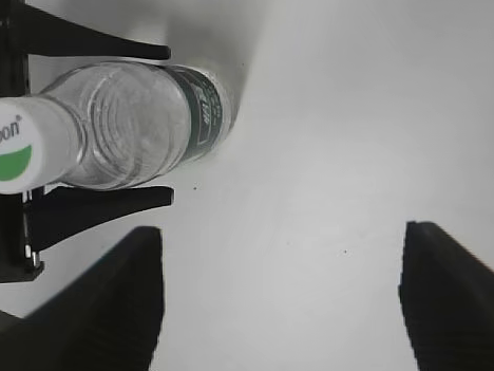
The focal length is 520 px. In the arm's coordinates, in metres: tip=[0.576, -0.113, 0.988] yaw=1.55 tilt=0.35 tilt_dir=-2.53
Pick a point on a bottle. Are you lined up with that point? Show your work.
Bottle: pixel (113, 125)
Going straight down, the gripper lands at: (348, 146)
Gap right in the image ≈ -0.085 m
Gap up in the image ≈ 0.024 m
Image right, in the arm's axes = (cos(yaw), sin(yaw)) = (cos(1.55), sin(1.55)) = (0.021, 1.000)
Image up, in the arm's axes = (-sin(yaw), cos(yaw)) = (-1.000, 0.021)
Move = gap right × image right + gap up × image up = -0.085 × (0.021, 1.000) + 0.024 × (-1.000, 0.021) = (-0.026, -0.084) m
New position = tip + move = (0.576, -0.113) + (-0.026, -0.084) = (0.550, -0.197) m
Distance to move = √((-0.026)² + (-0.084)²) = 0.088 m
Lined up (within 0.02 m)? 0.088 ≥ 0.02, so no
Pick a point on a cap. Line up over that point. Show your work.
Cap: pixel (19, 142)
Going straight down, the gripper lands at: (348, 146)
Gap right in the image ≈ -0.093 m
Gap up in the image ≈ 0.022 m
Image right, in the arm's axes = (cos(yaw), sin(yaw)) = (cos(1.55), sin(1.55)) = (0.021, 1.000)
Image up, in the arm's axes = (-sin(yaw), cos(yaw)) = (-1.000, 0.021)
Move = gap right × image right + gap up × image up = -0.093 × (0.021, 1.000) + 0.022 × (-1.000, 0.021) = (-0.024, -0.093) m
New position = tip + move = (0.576, -0.113) + (-0.024, -0.093) = (0.552, -0.206) m
Distance to move = √((-0.024)² + (-0.093)²) = 0.096 m
Lined up already (within 0.02 m)? 0.096 ≥ 0.02, so no
